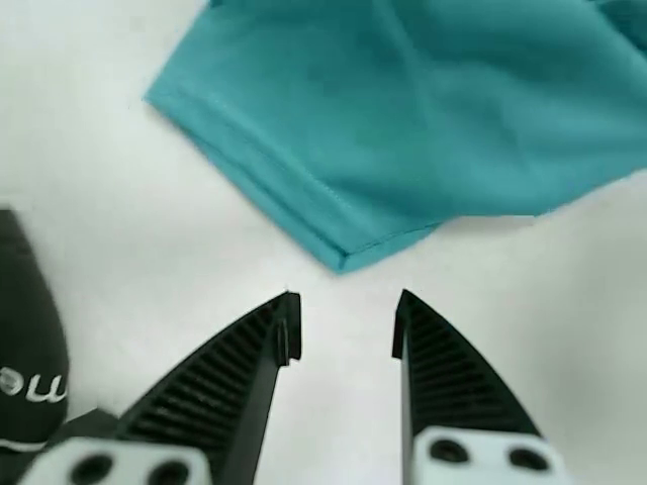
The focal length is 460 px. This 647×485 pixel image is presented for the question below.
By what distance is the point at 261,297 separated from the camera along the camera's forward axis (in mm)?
201

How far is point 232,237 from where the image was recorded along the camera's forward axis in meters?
0.197

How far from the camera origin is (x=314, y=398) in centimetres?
20.7

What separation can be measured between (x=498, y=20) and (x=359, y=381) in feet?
0.492

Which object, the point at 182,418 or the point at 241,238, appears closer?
the point at 182,418

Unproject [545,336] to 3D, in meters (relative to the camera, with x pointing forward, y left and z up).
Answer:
(0.192, -0.093, -0.039)

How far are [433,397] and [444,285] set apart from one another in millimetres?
106

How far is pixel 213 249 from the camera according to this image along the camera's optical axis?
198 millimetres

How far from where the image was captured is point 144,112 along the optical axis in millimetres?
191

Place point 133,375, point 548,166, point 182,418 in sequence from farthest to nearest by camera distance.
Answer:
point 133,375 → point 548,166 → point 182,418

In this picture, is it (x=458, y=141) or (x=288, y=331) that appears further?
(x=458, y=141)

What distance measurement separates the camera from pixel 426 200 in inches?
7.14

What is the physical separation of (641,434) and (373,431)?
4.52 inches

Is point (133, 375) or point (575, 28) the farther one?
point (133, 375)

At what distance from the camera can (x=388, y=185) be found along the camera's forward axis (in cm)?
18.3

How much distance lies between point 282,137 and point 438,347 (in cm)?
11.3

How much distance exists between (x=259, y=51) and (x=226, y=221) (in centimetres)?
7.0

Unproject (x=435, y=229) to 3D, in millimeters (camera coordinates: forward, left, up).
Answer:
(187, -46, 6)

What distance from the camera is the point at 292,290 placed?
7.81 inches

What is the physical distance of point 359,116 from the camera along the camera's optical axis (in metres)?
0.181

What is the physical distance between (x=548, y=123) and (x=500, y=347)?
0.092 m

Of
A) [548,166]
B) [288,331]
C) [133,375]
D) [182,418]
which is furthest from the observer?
[133,375]

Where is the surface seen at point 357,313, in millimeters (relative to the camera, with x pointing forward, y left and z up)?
(198, -15, -30)
